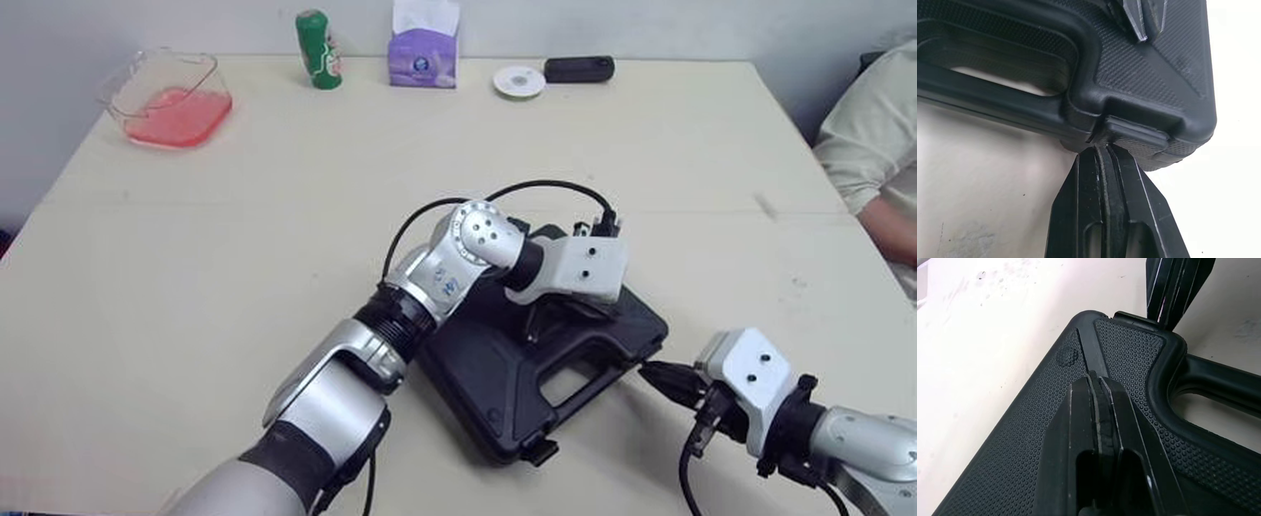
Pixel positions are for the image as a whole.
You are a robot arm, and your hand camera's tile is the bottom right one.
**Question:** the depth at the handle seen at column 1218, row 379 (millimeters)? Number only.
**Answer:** 106

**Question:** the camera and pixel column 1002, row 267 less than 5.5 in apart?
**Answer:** nope

